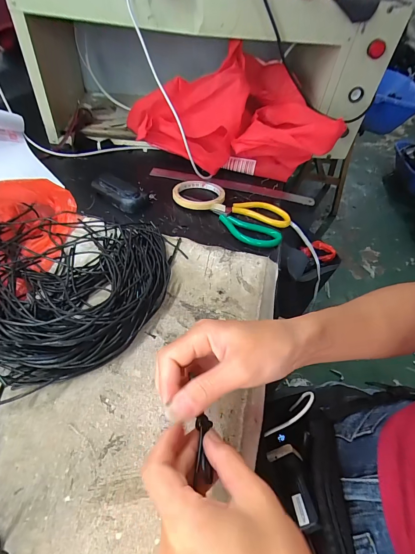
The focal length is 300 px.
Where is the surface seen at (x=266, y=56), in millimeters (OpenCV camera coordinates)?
(117, -435, 591)

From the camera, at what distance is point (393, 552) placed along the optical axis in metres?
0.251

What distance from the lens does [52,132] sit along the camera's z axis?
25.74 inches

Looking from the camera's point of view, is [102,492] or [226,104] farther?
[226,104]

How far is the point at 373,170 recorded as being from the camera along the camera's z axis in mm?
2177

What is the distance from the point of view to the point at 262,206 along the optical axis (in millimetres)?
540

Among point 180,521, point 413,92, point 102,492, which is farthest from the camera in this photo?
point 413,92

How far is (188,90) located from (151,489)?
56.5 centimetres

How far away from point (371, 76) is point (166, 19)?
15.51 inches

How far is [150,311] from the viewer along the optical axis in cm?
32.9

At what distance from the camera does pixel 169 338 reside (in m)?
0.324

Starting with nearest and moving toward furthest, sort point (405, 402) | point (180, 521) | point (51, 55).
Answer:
point (180, 521), point (405, 402), point (51, 55)

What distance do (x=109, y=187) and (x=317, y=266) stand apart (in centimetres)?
40.5

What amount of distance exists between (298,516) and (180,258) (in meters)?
0.312

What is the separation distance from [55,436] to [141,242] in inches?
9.22

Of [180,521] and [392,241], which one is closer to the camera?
[180,521]

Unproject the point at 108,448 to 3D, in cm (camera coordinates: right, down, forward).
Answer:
(-8.2, 14.2, 24.8)

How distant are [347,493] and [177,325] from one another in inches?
9.34

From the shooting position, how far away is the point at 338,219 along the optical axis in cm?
175.5

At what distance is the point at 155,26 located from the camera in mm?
521

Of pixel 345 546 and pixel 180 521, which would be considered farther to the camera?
pixel 345 546

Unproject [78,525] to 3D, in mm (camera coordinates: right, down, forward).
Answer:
(-92, 178, 214)

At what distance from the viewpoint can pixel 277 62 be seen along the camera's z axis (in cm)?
61.6
